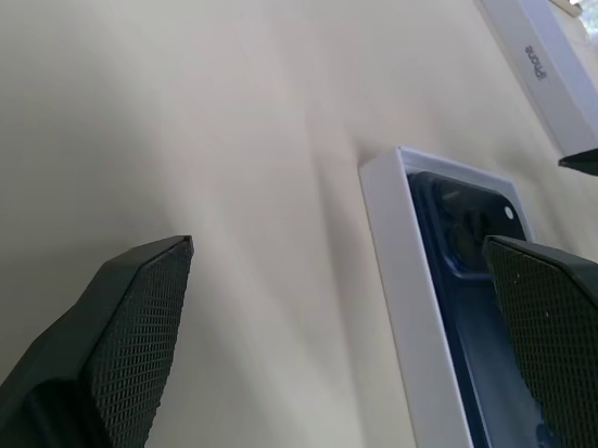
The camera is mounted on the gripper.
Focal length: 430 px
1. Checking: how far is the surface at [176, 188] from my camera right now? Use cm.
11.0 cm.
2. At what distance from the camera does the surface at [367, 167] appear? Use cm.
15.9 cm.
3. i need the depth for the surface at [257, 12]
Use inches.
6.2 in.
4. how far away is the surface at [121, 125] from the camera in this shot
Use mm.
107 mm.
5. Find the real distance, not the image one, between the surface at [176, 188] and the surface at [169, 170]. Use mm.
5 mm.
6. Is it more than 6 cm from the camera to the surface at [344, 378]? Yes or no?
Yes.
